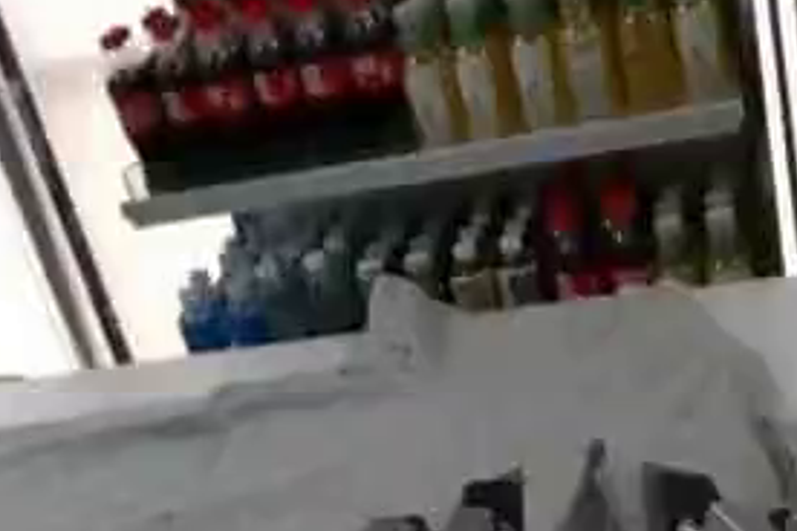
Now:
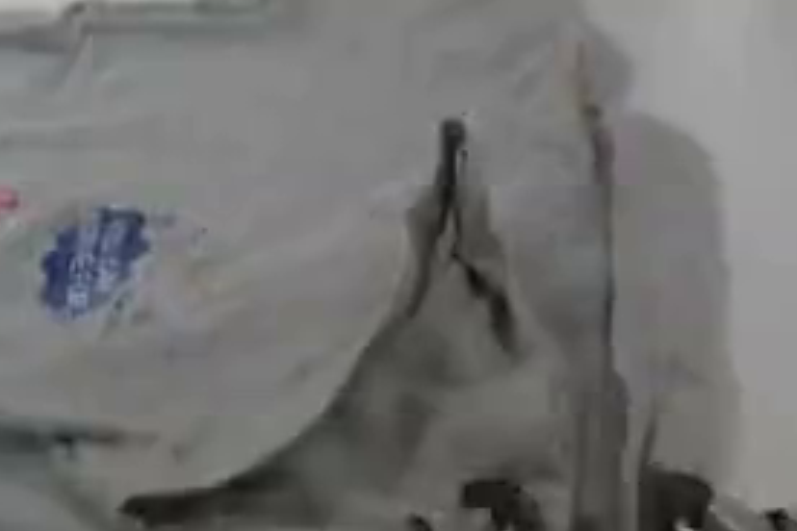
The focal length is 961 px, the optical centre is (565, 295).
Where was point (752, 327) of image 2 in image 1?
out of view
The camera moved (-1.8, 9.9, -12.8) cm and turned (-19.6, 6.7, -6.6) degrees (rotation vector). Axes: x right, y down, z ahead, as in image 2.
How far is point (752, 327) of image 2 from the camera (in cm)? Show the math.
Match in image 1: out of view, so can't triangulate
Depth ≈ 31.0 cm
